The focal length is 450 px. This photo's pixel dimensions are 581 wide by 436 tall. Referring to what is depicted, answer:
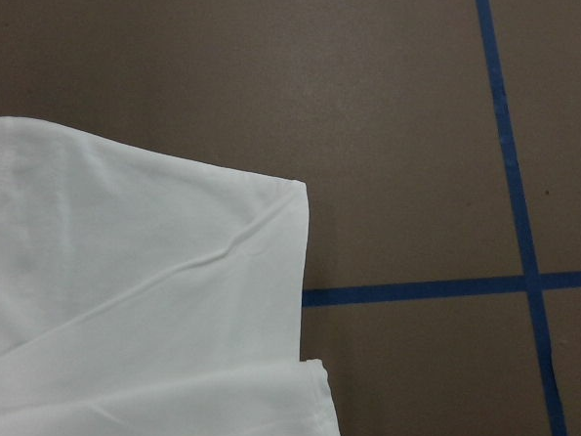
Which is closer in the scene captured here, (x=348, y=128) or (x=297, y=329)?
(x=297, y=329)

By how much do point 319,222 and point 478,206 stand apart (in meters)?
0.104

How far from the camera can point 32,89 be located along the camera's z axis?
0.281m

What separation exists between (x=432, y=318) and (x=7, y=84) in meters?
0.298

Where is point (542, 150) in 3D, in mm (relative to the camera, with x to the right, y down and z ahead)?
(169, -45, 301)

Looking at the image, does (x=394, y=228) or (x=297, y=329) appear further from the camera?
(x=394, y=228)

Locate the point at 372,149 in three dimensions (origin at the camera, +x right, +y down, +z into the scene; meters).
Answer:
(0.053, -0.044, 0.291)

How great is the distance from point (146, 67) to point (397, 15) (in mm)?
175

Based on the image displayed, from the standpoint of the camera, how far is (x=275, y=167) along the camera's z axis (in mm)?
282

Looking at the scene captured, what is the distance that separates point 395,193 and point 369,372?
0.110 metres

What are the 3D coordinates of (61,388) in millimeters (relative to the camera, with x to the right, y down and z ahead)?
(-123, 92, 244)

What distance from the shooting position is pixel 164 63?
11.48 inches

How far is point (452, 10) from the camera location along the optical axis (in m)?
0.319

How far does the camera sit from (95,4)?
297 millimetres

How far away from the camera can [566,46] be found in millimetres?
321

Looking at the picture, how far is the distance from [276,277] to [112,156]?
0.124 metres

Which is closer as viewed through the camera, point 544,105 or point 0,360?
point 0,360

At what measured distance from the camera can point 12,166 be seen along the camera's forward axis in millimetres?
269

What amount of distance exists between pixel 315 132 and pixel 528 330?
0.178m

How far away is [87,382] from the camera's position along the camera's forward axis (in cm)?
24.6

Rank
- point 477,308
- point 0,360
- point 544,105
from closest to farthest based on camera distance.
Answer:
1. point 0,360
2. point 477,308
3. point 544,105

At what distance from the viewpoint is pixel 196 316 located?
0.838ft

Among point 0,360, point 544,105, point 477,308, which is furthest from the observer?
point 544,105
